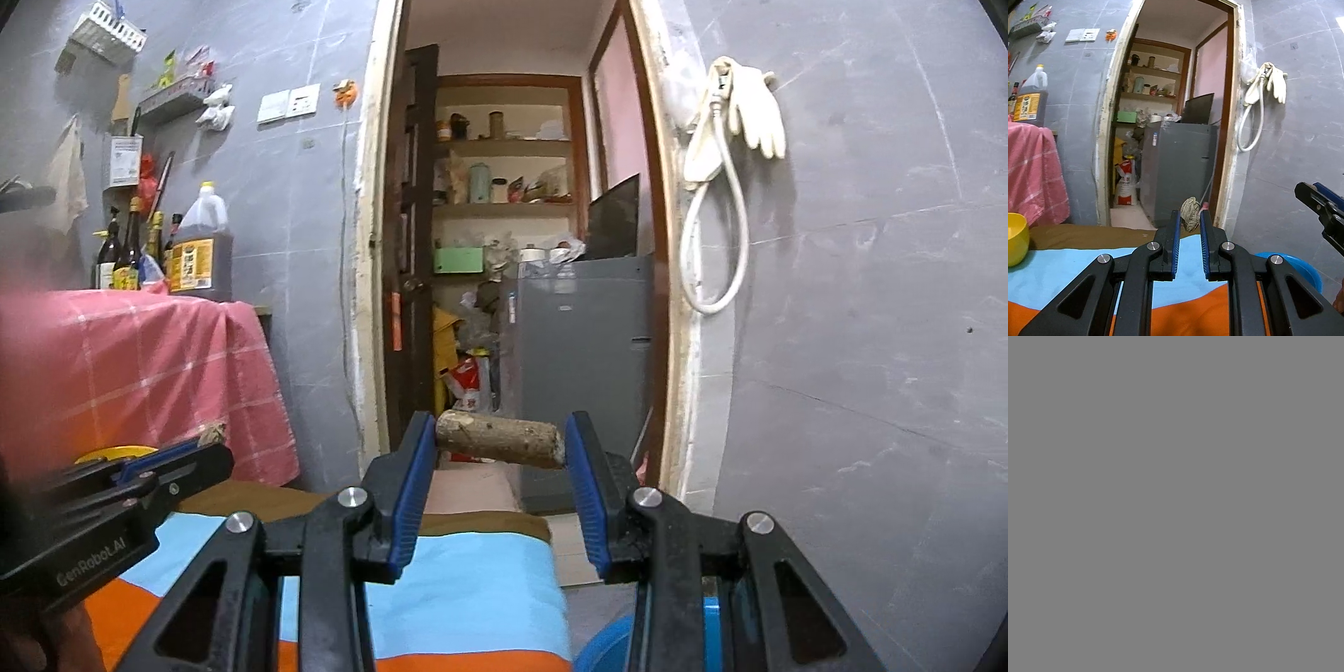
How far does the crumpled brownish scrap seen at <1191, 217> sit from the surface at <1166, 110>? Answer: ~2.14 m.
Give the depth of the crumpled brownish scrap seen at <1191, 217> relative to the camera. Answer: ~0.12 m.
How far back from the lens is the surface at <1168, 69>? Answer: ~1.88 m.
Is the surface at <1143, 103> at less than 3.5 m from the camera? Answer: Yes.
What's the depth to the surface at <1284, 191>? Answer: ~0.68 m.
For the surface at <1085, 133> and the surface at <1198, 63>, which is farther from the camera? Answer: The surface at <1198, 63>.
